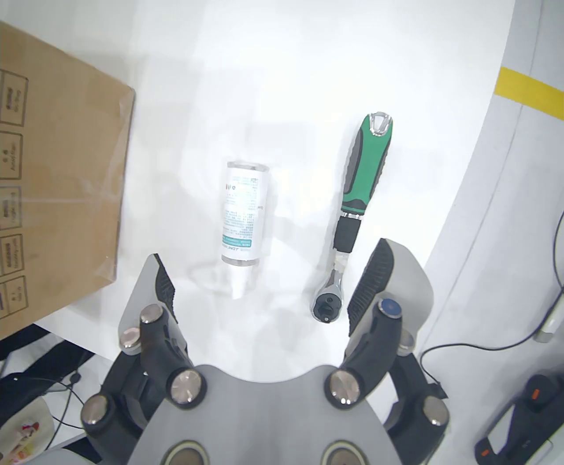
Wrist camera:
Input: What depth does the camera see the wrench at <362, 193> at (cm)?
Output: 18.8 centimeters.
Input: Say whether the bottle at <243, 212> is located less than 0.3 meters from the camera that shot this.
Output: Yes.
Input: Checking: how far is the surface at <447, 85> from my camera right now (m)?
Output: 0.177 meters.
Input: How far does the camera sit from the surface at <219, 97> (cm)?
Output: 20.8 centimeters.
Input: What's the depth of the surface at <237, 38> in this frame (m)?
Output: 0.192 meters.
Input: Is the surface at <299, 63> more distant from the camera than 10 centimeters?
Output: Yes.
